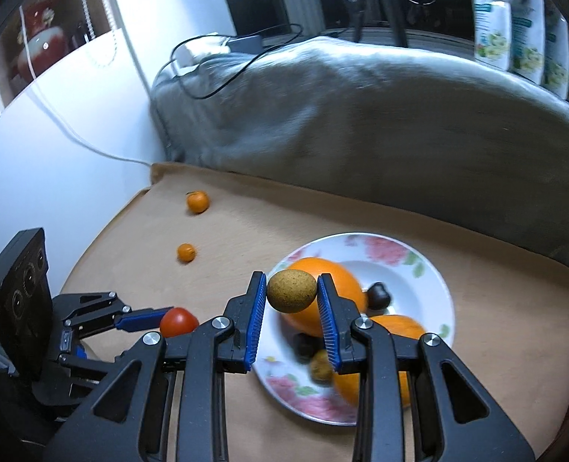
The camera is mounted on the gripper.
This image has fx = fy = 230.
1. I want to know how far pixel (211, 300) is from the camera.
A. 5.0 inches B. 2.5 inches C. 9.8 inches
C
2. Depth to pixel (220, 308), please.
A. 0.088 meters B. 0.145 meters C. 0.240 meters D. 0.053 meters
C
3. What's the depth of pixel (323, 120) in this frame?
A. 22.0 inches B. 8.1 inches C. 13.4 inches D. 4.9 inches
B
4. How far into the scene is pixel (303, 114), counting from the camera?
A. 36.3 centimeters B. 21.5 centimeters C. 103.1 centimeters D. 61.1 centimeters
B
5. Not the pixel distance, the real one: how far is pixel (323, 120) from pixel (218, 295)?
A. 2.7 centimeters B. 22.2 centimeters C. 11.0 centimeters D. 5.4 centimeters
B
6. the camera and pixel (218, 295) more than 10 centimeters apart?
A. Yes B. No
A
